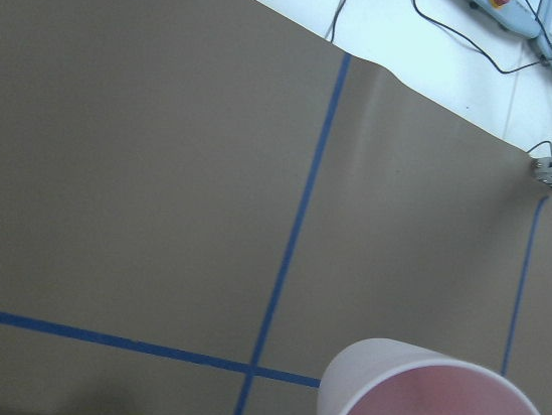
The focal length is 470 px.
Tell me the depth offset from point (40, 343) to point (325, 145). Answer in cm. Point (325, 145) is 13.8 cm farther back.
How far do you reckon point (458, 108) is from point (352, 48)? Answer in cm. 22.8 cm
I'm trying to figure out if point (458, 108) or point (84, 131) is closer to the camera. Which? The closer one is point (84, 131).
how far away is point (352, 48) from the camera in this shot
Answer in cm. Looks like 71.5 cm.
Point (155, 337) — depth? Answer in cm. 47.2 cm.
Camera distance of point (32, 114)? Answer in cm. 43.8 cm.
